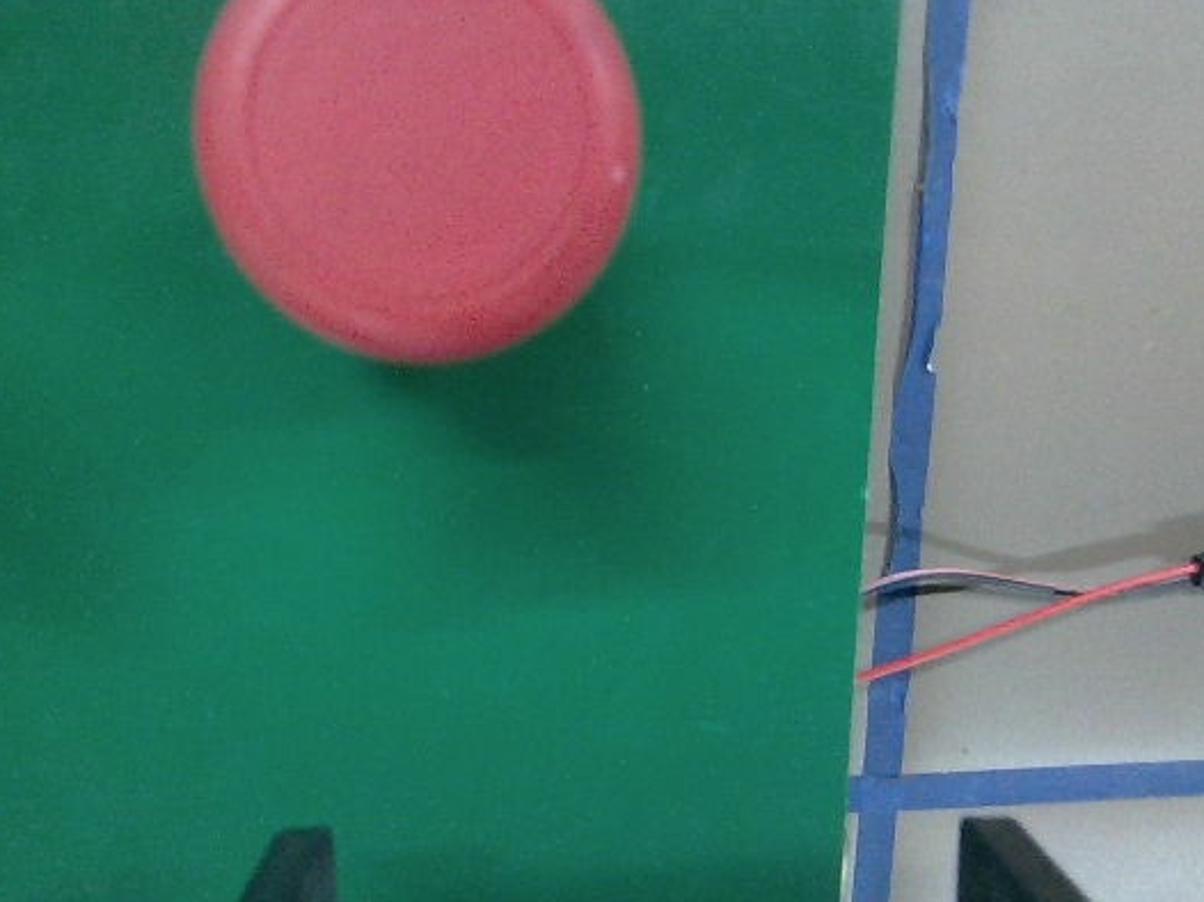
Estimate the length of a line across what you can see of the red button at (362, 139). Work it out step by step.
True span ≈ 5.1 cm
Edges: (195, 139), (639, 139)
Span in the image = 639 - 195 = 444 px
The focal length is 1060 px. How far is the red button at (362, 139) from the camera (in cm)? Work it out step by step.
Distance = focal length × true span / span in the image = 1060 × 5.1 / 444 = 12.2 cm
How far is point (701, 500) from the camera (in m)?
0.174
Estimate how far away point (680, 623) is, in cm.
17.7
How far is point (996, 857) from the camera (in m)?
0.133
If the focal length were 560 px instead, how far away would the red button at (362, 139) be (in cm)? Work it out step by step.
Distance = focal length × true span / span in the image = 560 × 5.1 / 444 = 6.4 cm
